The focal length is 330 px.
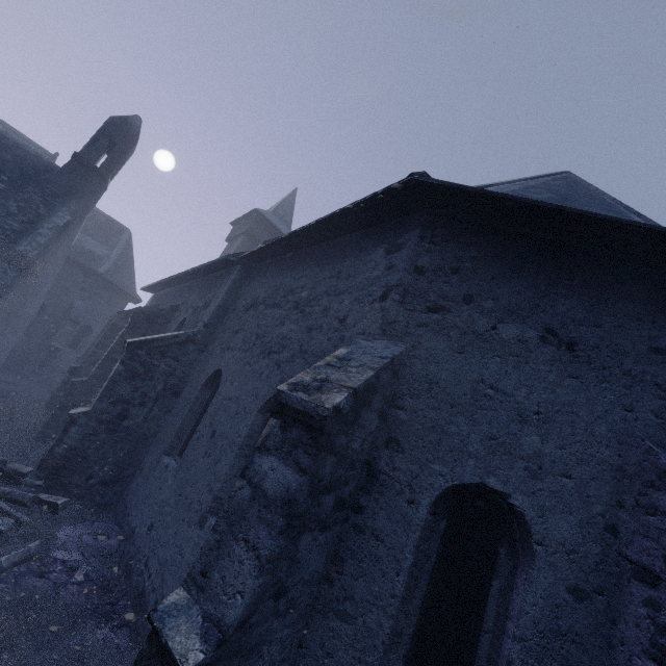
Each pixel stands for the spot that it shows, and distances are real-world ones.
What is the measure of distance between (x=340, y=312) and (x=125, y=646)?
5.32 metres

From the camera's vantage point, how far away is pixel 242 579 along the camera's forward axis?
2.50m

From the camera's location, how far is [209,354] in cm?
838

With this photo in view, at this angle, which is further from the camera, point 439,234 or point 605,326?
point 439,234

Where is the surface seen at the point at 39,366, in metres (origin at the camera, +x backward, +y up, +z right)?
(-19.23, -1.95, -16.98)

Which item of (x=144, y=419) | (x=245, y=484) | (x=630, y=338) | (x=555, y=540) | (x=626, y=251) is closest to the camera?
(x=245, y=484)

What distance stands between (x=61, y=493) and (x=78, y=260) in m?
18.8

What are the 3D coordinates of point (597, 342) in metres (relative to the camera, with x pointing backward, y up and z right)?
(-3.86, -0.11, 3.07)

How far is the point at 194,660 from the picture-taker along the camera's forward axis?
2.19 meters

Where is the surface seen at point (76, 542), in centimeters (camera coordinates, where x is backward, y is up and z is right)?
(-614, -387, -473)

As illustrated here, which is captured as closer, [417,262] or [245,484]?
[245,484]

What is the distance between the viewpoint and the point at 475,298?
427cm

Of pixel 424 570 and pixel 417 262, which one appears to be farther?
pixel 417 262

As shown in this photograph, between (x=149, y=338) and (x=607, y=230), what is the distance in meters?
8.75

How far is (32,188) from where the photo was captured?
1180cm

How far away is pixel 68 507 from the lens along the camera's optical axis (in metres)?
6.94

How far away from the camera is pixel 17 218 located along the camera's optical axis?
10.5 m

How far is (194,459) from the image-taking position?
239 inches

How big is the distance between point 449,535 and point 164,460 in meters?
5.91

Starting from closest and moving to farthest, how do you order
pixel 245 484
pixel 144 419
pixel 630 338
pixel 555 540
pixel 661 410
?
pixel 245 484
pixel 555 540
pixel 661 410
pixel 630 338
pixel 144 419

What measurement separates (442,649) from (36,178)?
17.4 meters

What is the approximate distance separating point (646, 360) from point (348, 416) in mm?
3449

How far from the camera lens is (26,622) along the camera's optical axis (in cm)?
410
